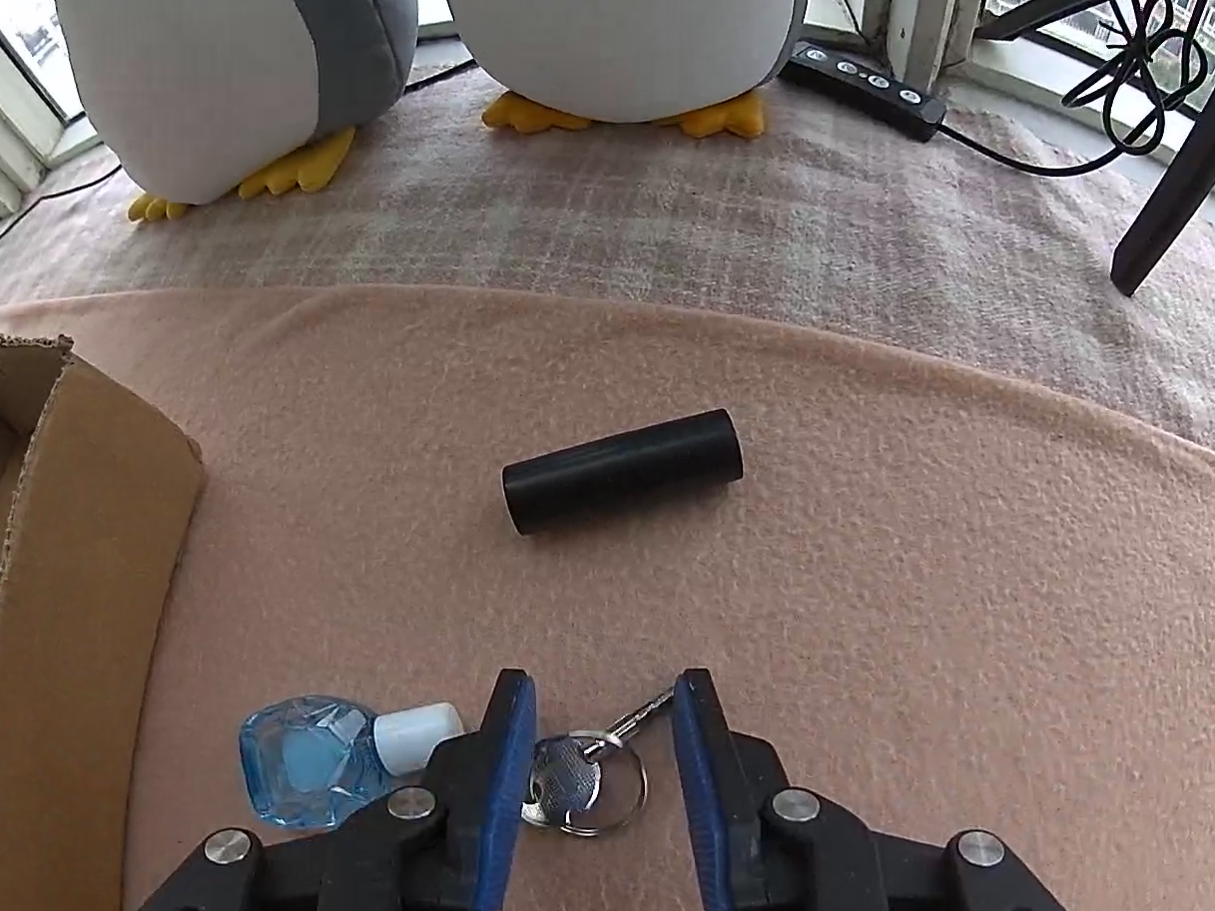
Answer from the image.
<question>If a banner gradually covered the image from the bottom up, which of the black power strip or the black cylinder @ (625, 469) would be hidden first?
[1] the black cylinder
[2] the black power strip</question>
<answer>1</answer>
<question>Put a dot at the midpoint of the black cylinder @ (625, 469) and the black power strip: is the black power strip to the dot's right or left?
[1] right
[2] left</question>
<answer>1</answer>
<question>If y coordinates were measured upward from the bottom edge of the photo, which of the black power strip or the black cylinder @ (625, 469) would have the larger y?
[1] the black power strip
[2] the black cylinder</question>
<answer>1</answer>
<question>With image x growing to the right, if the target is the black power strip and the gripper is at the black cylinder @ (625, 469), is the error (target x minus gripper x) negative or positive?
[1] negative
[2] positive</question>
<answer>2</answer>
